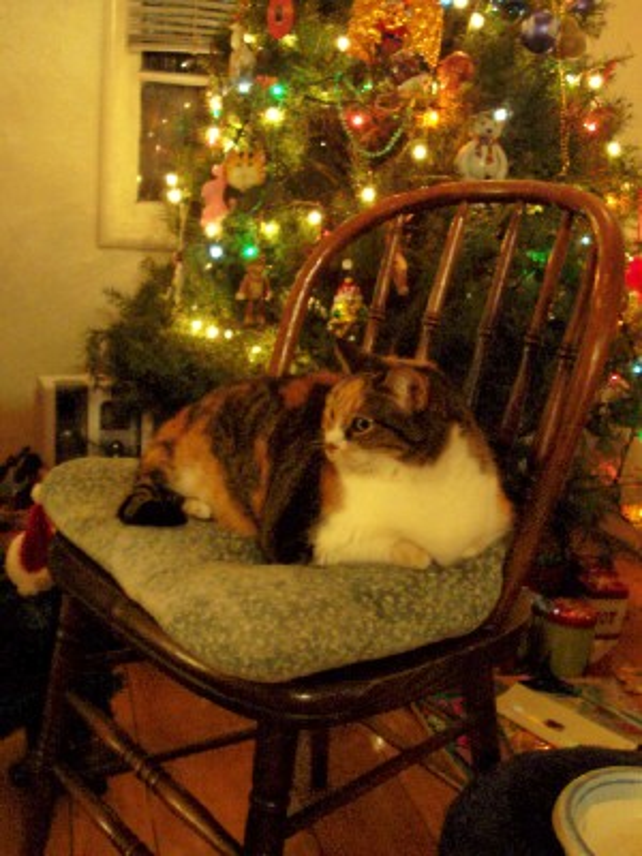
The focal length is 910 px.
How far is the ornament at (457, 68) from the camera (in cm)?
170.0
